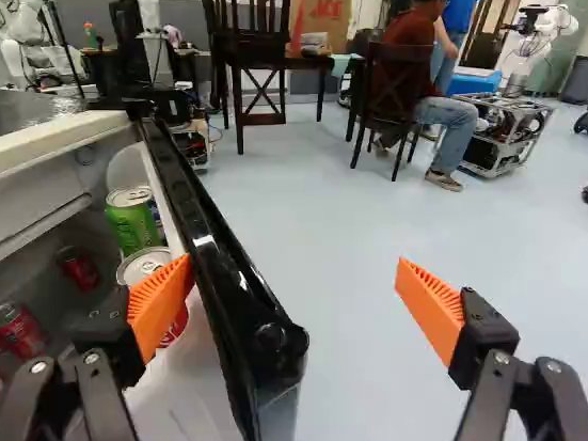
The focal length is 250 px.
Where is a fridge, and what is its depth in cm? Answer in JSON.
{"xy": [35, 161], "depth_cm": 30.3}
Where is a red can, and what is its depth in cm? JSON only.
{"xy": [76, 264], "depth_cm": 53.3}
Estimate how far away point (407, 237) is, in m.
1.419
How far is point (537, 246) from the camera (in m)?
1.431
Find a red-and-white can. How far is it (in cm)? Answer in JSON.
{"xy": [9, 319], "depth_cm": 40.8}
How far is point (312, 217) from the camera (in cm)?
151.9
